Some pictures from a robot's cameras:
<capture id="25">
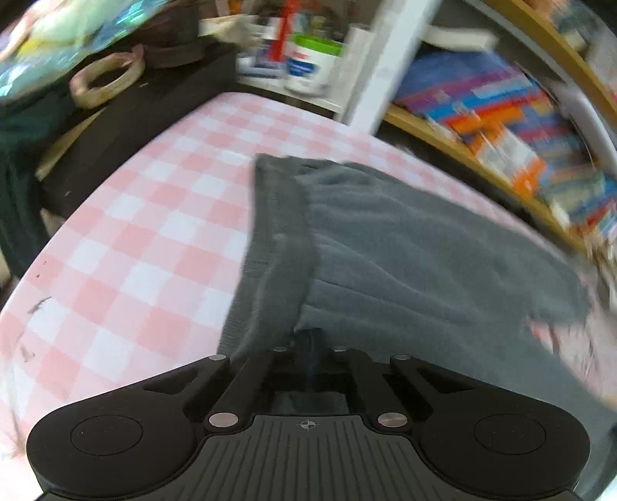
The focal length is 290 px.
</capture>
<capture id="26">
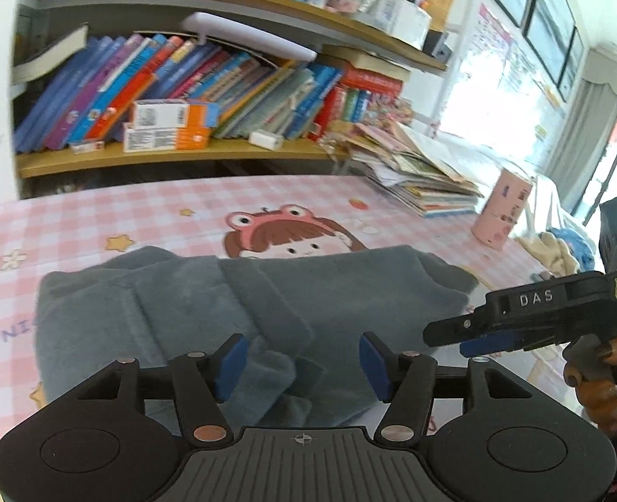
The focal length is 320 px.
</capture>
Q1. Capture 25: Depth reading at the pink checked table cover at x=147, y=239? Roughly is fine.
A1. ~18 cm

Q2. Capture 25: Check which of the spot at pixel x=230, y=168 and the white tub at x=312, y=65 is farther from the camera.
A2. The white tub at x=312, y=65

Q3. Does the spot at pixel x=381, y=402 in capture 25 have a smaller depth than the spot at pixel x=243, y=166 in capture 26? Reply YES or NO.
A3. YES

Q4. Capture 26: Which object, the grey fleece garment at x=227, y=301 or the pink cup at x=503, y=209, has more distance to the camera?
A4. The pink cup

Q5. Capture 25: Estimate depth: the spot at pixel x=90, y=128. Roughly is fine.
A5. ~19 cm

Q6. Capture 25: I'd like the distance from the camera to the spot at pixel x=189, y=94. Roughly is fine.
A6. ~27 cm

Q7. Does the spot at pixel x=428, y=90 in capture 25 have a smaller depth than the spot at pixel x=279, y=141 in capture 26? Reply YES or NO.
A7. YES

